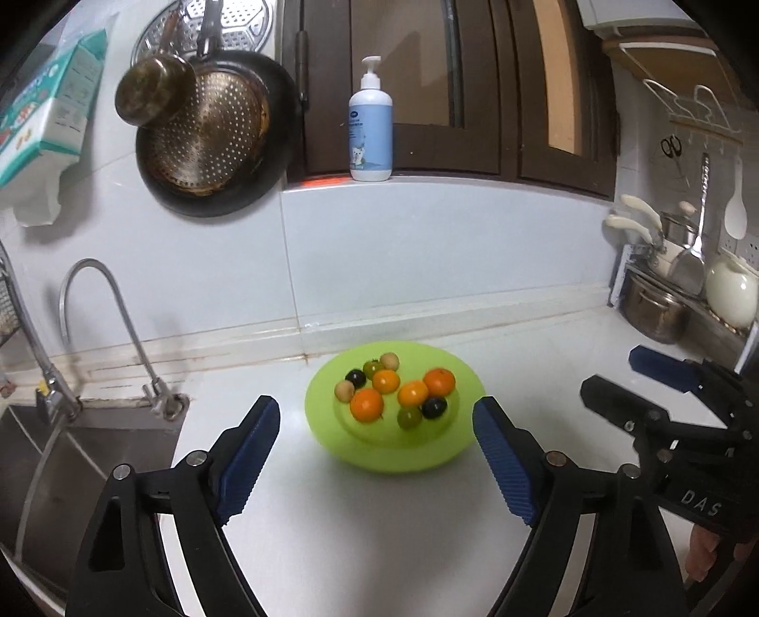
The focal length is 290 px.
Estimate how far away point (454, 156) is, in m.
0.410
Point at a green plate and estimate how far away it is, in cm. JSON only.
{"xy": [378, 446], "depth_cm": 28.6}
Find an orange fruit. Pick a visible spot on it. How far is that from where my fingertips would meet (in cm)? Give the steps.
Where the fingertips would meet: at (375, 397), depth ≈ 13.1 cm
Orange fruit: at (367, 403), depth ≈ 30.5 cm
Ahead = object depth − fingertip depth = 30.5 − 13.1 = 17.4 cm
Right of the fingertips ≈ -0.8 cm
Down from the fingertips ≈ 5.3 cm
Distance = √(ahead² + right² + down²) = √(17.4² + (-0.8)² + 5.3²) = 18.2 cm
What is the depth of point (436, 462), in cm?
25.5
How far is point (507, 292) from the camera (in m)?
0.485
